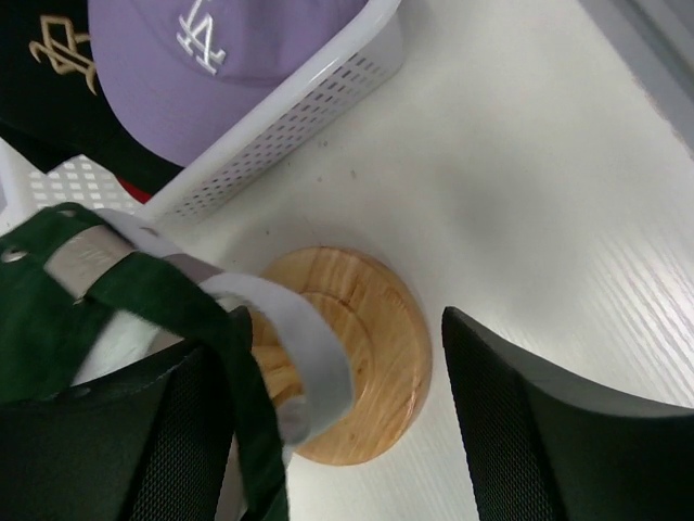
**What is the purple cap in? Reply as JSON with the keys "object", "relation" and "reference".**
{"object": "purple cap", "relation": "in", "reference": "white plastic basket"}

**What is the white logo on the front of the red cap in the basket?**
That cap is purple, not red; its white logo looks like interlocking letters.

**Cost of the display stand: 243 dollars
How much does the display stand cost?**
The display stand costs 243 dollars.

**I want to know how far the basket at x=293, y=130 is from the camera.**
That's 0.267 m.

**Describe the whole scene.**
The camera looks down past two dark gripper fingers at a pale surface with a round wooden base on it. Caps sit in a plastic container at the upper left. Green and white caps with adjustable straps are close to the camera at the lower left.

